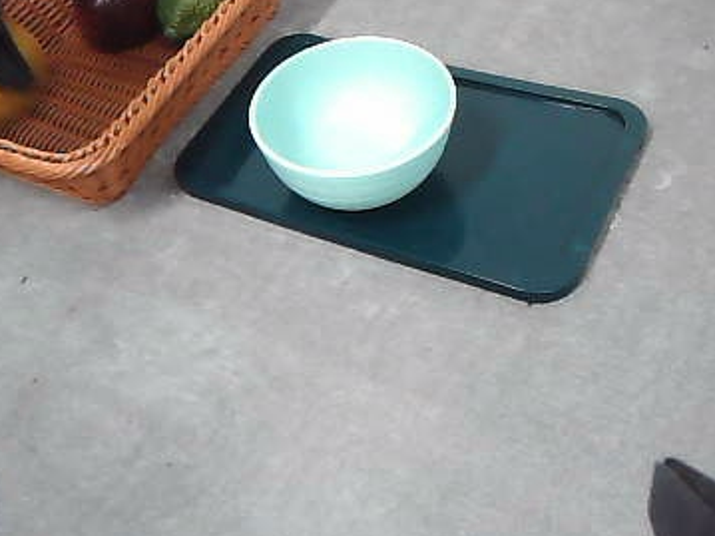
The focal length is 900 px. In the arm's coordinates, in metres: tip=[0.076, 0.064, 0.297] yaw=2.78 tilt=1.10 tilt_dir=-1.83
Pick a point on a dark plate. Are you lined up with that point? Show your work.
Dark plate: at (544, 188)
Spot straight below the gripper: below the image
Gap right in the image ≈ 0.080 m
Gap up in the image ≈ 0.332 m
Image right, in the arm's axes = (cos(yaw), sin(yaw)) = (cos(2.78), sin(2.78)) = (-0.935, 0.354)
Image up, in the arm's axes = (-sin(yaw), cos(yaw)) = (-0.354, -0.935)
Move = gap right * image right + gap up * image up = 0.080 * (-0.935, 0.354) + 0.332 * (-0.354, -0.935) = (-0.192, -0.282) m
Goal = tip + move = (0.076, 0.064) + (-0.192, -0.282) = (-0.116, -0.218) m
Distance to move = sqrt((-0.192)^2 + (-0.282)^2) = 0.341 m
Lined up (within 0.02 m)? 0.341 >= 0.02, so no
